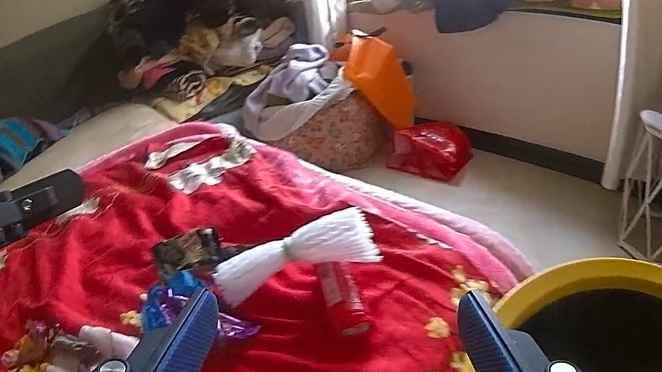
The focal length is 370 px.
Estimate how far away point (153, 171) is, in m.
0.619
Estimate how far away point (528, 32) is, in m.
1.172
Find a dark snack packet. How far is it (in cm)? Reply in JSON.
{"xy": [187, 250], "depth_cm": 33.2}
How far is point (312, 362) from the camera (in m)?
0.251
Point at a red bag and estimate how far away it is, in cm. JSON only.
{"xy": [428, 153], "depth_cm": 147.3}
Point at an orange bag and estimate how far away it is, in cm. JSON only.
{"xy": [383, 82], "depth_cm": 149.2}
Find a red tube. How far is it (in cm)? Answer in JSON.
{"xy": [343, 297], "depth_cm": 27.5}
